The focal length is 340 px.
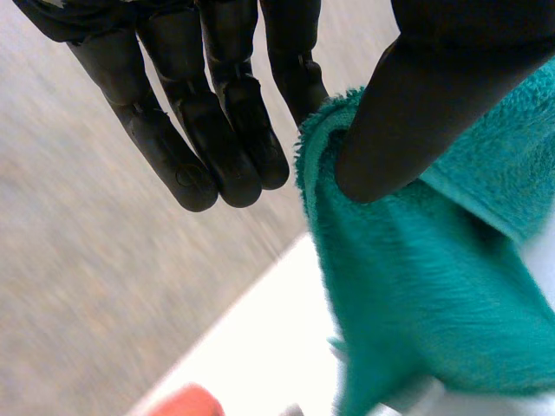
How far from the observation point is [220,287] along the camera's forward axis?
64.1cm

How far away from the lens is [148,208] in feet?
1.892

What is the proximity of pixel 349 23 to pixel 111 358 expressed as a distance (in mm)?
863

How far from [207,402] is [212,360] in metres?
0.225

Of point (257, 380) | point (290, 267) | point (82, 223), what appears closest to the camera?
point (257, 380)

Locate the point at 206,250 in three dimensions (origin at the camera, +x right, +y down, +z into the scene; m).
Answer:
(-0.132, 0.072, 0.628)

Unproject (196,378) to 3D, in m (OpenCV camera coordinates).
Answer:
(-0.127, 0.260, 0.525)

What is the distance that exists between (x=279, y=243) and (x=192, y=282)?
7.63 inches

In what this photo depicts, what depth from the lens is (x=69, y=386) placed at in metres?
0.513

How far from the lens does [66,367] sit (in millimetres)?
511

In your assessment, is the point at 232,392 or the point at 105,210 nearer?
the point at 232,392

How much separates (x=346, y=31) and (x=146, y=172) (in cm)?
58.2

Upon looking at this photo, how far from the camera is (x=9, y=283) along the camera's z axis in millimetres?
475

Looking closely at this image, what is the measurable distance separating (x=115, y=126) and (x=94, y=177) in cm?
9.0

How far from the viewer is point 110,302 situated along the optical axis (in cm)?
54.4

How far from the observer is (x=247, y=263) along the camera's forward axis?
671 mm

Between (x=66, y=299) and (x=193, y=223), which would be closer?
(x=66, y=299)

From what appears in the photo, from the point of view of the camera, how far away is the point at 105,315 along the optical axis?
54.0cm

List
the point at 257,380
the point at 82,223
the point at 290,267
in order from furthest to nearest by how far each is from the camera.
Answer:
the point at 290,267 → the point at 82,223 → the point at 257,380

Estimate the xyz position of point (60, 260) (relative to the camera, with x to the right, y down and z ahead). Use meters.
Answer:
(-0.328, 0.075, 0.508)

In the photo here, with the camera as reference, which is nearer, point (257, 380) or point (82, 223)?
point (257, 380)

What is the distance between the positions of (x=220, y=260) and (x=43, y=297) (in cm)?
28.0

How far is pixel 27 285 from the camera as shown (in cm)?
48.6
